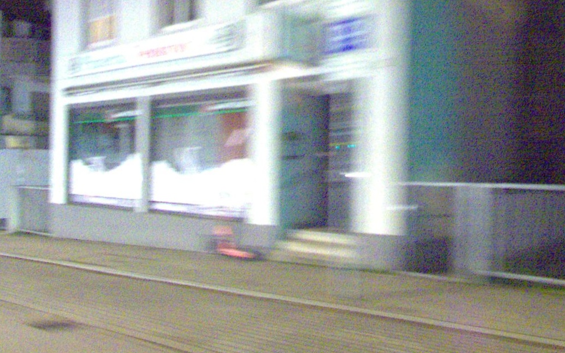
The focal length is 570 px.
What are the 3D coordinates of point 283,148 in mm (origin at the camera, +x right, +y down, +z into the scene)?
(18, -495, 10382)

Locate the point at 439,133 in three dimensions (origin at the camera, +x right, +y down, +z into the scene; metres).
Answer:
(2.72, -0.72, 9.80)

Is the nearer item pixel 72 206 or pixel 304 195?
pixel 304 195

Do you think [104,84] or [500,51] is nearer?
[500,51]

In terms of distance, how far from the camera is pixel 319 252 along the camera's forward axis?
393 inches

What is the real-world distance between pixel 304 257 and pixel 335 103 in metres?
3.11

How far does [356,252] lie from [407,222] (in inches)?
41.2

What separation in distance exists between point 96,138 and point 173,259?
6.07 m

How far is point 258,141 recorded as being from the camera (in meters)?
10.6

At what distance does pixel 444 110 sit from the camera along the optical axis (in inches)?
390

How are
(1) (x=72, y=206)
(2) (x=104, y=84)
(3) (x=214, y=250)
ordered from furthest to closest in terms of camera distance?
(1) (x=72, y=206) → (2) (x=104, y=84) → (3) (x=214, y=250)

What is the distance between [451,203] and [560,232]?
7.00 feet

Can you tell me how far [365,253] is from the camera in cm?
904

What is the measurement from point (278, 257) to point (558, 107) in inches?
346

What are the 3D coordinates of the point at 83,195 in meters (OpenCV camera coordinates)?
(-5.10, 0.49, 14.87)

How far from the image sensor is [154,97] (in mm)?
12635

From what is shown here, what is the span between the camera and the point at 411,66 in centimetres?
897

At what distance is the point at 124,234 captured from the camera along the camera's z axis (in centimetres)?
1341

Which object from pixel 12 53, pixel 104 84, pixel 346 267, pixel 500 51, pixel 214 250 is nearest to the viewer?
pixel 346 267

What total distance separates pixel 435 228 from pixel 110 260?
6.19 metres

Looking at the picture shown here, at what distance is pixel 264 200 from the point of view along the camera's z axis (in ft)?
34.4

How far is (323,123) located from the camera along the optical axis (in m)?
11.3

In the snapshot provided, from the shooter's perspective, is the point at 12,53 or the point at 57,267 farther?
the point at 12,53
